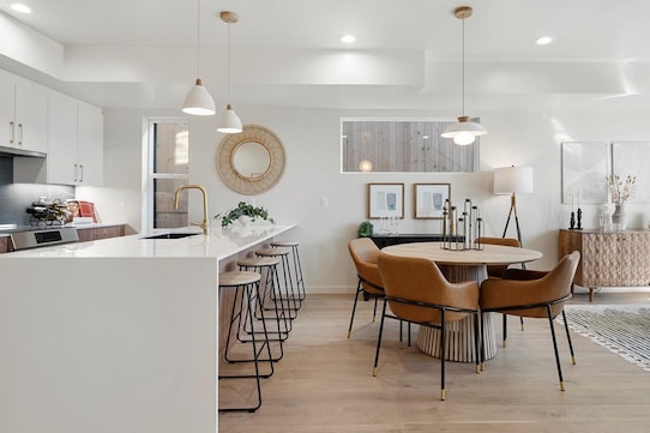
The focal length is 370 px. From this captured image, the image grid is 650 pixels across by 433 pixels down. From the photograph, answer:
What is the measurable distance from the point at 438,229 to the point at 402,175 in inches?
32.7

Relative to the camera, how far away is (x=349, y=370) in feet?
7.95

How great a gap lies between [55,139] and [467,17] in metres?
4.16

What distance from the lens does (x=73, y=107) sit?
167 inches

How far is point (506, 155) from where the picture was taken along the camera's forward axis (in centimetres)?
456

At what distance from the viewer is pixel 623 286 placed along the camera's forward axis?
399 cm

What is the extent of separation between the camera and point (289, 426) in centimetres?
183

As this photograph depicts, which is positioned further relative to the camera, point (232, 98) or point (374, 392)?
point (232, 98)

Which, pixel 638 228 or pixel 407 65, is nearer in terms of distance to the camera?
pixel 407 65

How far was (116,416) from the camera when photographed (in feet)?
5.51

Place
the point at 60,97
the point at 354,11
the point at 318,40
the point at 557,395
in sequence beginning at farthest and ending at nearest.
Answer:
1. the point at 60,97
2. the point at 318,40
3. the point at 354,11
4. the point at 557,395

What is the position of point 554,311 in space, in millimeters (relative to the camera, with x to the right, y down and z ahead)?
(1425, 586, 2186)

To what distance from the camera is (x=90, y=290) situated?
1.68m

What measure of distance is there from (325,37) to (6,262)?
2788 mm

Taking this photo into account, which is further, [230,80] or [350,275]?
[350,275]

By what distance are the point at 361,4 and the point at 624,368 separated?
10.3ft

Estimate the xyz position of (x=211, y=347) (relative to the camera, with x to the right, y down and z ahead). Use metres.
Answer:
(-0.50, 0.58, 1.66)

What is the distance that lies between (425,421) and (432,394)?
0.94 feet

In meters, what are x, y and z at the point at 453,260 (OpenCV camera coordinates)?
(0.81, 0.28, 2.24)

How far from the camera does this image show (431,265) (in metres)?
2.02

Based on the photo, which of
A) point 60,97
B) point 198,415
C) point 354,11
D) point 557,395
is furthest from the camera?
point 60,97

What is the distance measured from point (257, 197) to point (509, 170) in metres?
3.06

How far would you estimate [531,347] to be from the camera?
2749 mm
